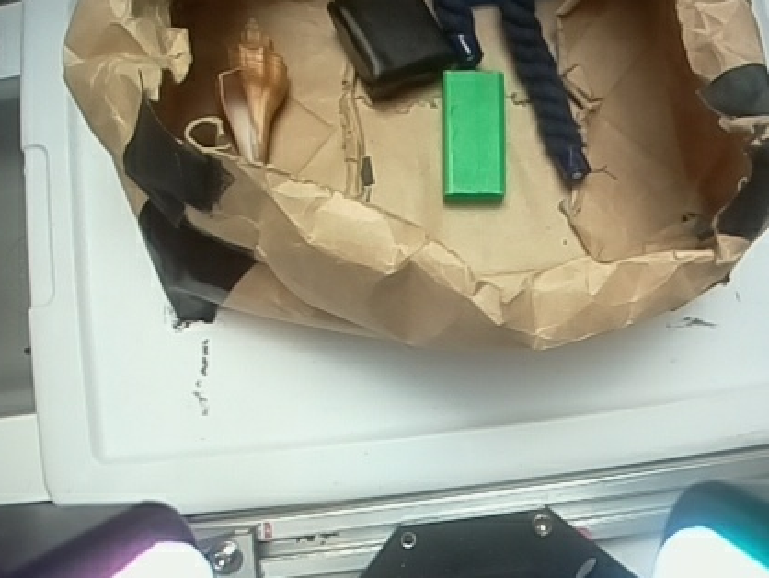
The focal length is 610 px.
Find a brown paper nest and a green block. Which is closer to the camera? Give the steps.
Brown paper nest: pixel (407, 273), depth ≈ 18.5 cm
Green block: pixel (475, 133), depth ≈ 28.5 cm
Depths: 18.5 < 28.5
Closer: brown paper nest
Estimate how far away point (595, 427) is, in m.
0.283
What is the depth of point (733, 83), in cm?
19.3
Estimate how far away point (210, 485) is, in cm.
28.2
